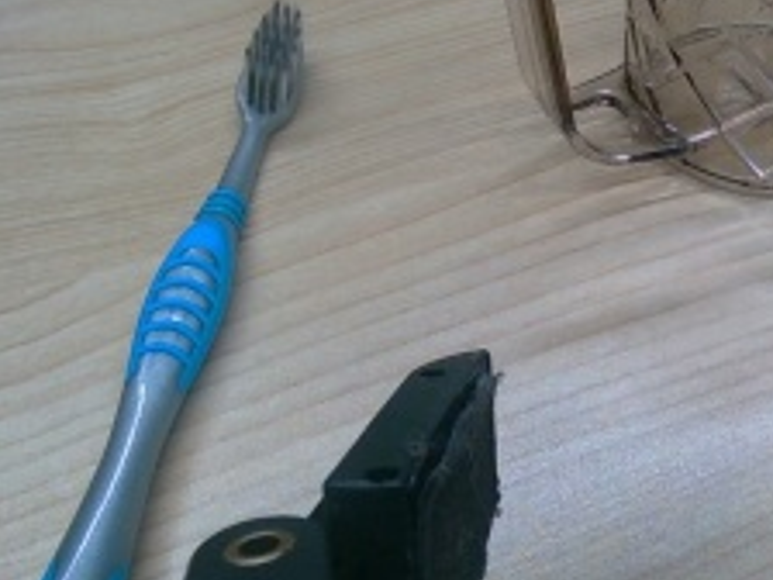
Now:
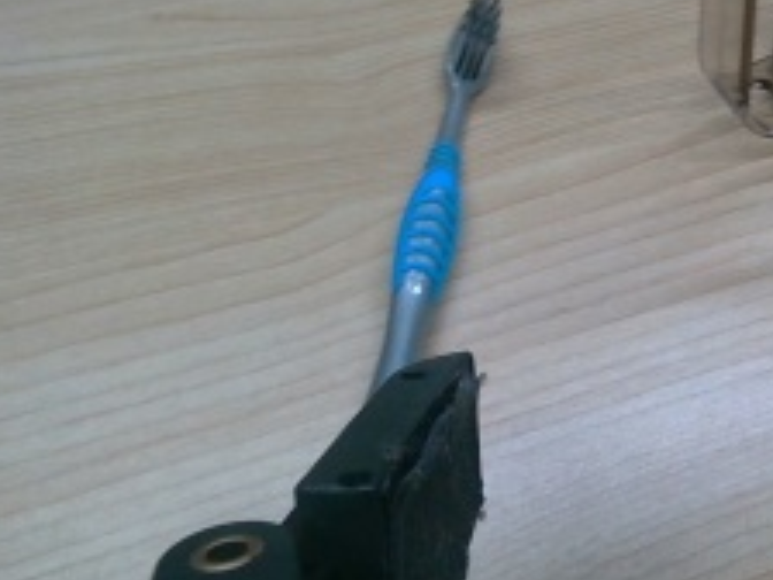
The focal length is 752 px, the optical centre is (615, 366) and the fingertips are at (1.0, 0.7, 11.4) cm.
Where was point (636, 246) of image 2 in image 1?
[452, 302]
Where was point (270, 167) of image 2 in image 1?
[18, 227]
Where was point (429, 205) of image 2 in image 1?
[182, 269]
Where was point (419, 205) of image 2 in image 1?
[170, 270]
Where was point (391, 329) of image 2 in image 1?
[116, 431]
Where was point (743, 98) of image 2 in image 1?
[566, 121]
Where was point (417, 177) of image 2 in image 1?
[179, 234]
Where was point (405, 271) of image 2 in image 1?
[142, 354]
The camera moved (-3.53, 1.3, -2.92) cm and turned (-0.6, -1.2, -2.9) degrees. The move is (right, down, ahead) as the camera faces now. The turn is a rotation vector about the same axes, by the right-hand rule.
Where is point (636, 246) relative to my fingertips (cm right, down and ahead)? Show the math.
In image 1: (452, 302)
Lens distortion: small
Without the rotation = (452, 302) rotated by (0.6, 1.2, 2.9) degrees = (472, 287)
Shift in x = 472 - 636 = -164 px
Pixels from centre = 472 - 615 = -143 px
Depth = (focal length × move right - pixels from centre × move ahead) / shift = (752 × (-3.53) - (-143) × (-2.92)) / (-164) = (-2654.56 - 417.56) / (-164) = -3072.12 / (-164) = 18.7 cm
Right of the camera = (x - centre x) × depth / focal length = (636 - 615) × 18.7 / 752 = 0.5 cm
Down from the camera = (y - centre y) × depth / focal length = (246 - 366) × 18.7 / 752 = -3.0 cm
Offset = (right, down, depth) - fingertips = (0.5, -3.0, 18.7) - (1.0, 0.7, 11.4) = (-0.5, -3.7, 7.3) cm
Would closing now pinch that exact spot? no
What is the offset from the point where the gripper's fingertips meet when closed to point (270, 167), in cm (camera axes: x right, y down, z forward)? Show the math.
In image 1: (18, 227)
Lens distortion: small
Without the rotation = (18, 227) rotated by (0.6, 1.2, 2.9) degrees = (50, 192)
Shift in x = 50 - 270 = -220 px
Pixels from centre = 50 - 615 = -565 px
Depth = (focal length × move right - pixels from centre × move ahead) / shift = (752 × (-3.53) - (-565) × (-2.92)) / (-220) = (-2654.56 - 1649.8) / (-220) = -4304.36 / (-220) = 19.6 cm
Right of the camera = (x - centre x) × depth / focal length = (270 - 615) × 19.6 / 752 = -9.0 cm
Down from the camera = (y - centre y) × depth / focal length = (167 - 366) × 19.6 / 752 = -5.2 cm
Offset = (right, down, depth) - fingertips = (-9.0, -5.2, 19.6) - (1.0, 0.7, 11.4) = (-10.0, -5.9, 8.2) cm
Would closing now pinch that exact spot? no
